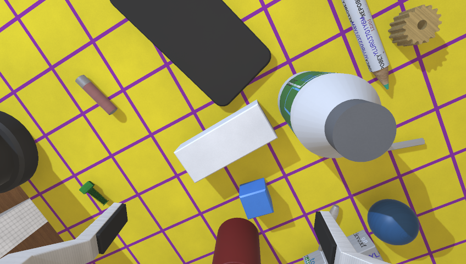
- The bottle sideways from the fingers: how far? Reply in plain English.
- 2.2 in to the right, approximately.
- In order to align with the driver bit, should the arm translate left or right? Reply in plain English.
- For the driver bit, it's right.
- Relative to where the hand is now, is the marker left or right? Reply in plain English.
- Should be right.
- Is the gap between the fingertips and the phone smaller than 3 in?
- No
